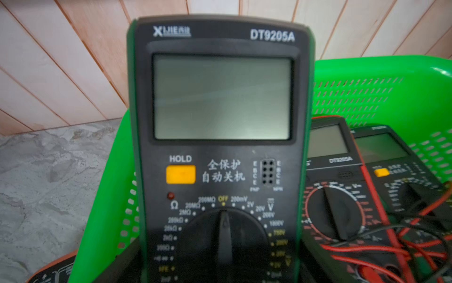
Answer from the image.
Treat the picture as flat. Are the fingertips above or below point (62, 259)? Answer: The fingertips appear above point (62, 259) in the picture.
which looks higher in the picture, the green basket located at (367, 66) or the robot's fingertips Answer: The green basket located at (367, 66) is higher in the picture.
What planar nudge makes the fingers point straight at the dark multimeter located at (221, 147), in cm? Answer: Depth aside, aligning with the dark multimeter located at (221, 147) needs a move of 0.1 cm left and 5.6 cm up.
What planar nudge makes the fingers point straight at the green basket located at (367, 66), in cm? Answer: Depth aside, aligning with the green basket located at (367, 66) needs a move of 15.9 cm right and 8.1 cm up.
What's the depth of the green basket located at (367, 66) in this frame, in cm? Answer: The distance between the lens and the green basket located at (367, 66) is 17.3 cm.
